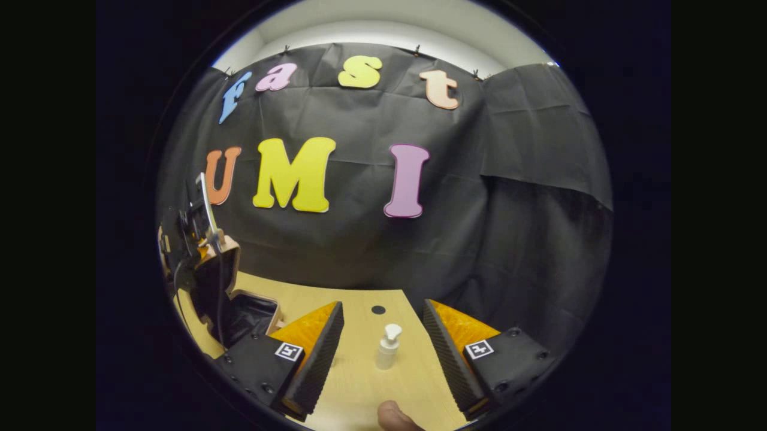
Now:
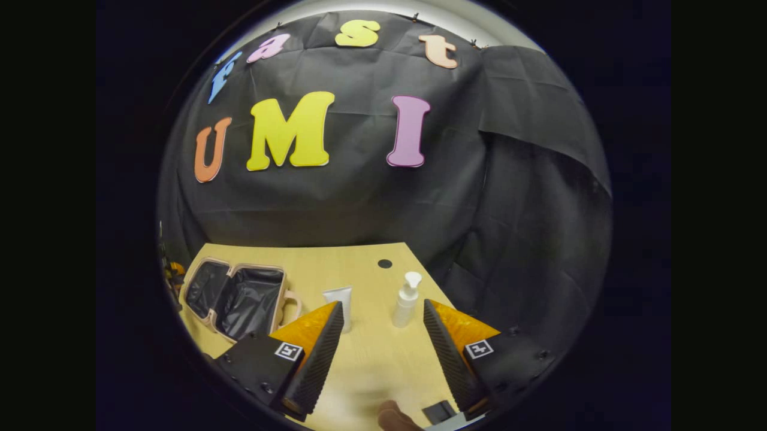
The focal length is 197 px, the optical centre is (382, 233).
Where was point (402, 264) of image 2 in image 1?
[395, 311]
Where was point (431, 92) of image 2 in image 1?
[430, 138]
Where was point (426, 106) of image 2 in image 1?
[425, 155]
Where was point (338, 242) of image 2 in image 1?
[335, 285]
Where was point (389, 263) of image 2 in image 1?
[383, 310]
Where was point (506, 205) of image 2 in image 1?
[506, 251]
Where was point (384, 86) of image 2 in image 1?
[384, 133]
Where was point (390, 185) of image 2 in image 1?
[388, 234]
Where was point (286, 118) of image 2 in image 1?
[290, 162]
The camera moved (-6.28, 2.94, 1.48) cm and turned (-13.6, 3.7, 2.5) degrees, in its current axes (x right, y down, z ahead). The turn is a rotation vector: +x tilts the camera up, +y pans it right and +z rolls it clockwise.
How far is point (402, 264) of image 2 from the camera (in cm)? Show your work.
Same point in image 1: (395, 311)
Lens distortion: too large to triangulate
Estimated depth ~ 75.5 cm
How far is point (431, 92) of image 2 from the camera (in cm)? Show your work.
Same point in image 1: (430, 138)
Lens distortion: too large to triangulate
Estimated depth ~ 59.0 cm
